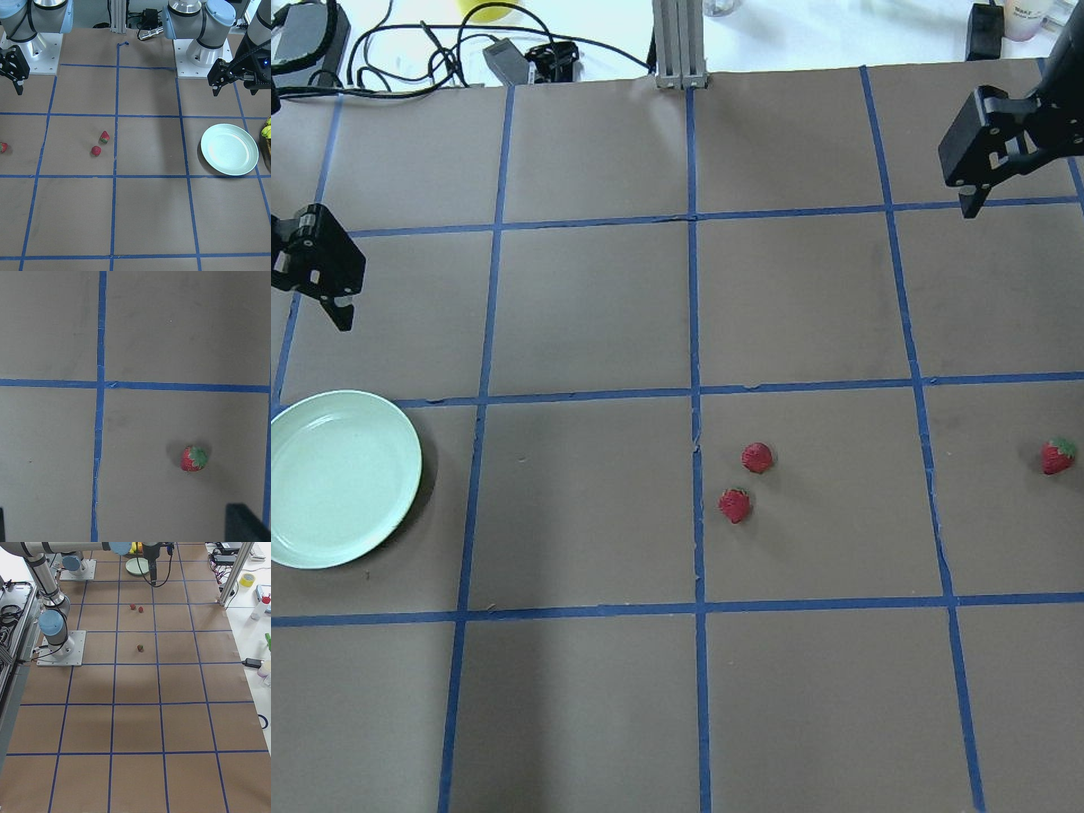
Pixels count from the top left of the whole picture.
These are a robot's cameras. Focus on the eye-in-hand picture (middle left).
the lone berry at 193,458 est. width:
3.5 cm.
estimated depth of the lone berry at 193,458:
47.6 cm.
